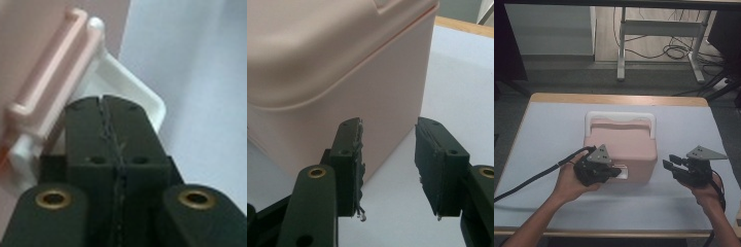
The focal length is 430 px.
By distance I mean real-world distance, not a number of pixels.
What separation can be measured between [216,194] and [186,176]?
0.15m

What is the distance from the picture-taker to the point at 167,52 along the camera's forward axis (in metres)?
0.27

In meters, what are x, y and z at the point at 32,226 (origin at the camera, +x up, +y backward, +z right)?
(-0.017, -0.067, -0.015)

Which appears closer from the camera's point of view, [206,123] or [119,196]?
[119,196]

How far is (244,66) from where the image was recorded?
0.886ft

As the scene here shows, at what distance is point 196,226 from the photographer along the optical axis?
7.0 cm

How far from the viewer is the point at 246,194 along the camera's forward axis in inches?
8.90

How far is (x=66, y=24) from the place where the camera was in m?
0.10

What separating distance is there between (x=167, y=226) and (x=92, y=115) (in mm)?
34

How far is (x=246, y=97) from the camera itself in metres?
0.26

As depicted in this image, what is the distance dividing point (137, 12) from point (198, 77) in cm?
6.1

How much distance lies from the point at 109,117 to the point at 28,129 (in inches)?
0.80

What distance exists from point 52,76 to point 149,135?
24mm

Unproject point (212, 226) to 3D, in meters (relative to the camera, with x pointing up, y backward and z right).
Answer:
(-0.017, -0.071, 0.014)

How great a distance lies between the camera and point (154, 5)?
0.943 feet

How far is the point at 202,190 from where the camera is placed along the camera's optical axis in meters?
0.08

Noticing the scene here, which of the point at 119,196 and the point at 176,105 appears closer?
the point at 119,196

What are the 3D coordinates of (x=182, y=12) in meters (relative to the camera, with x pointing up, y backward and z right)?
(0.071, -0.287, 0.037)

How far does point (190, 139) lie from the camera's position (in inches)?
9.39

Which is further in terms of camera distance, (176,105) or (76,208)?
(176,105)
